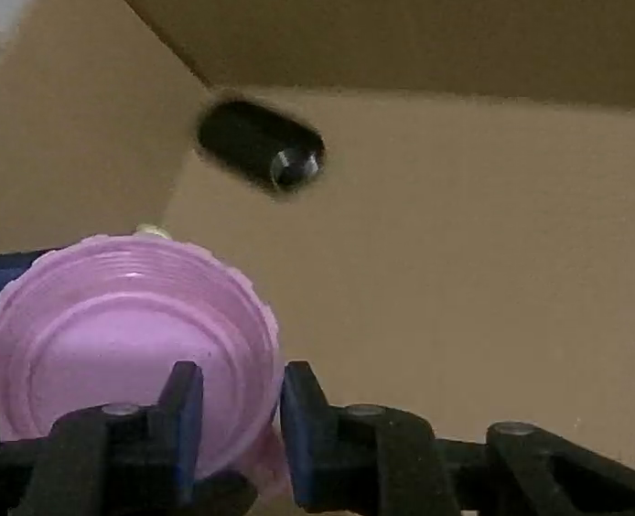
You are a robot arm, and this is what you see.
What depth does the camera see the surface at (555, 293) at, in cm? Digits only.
24.8
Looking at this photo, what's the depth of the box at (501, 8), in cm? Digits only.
22.4
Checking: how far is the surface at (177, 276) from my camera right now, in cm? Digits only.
15.1
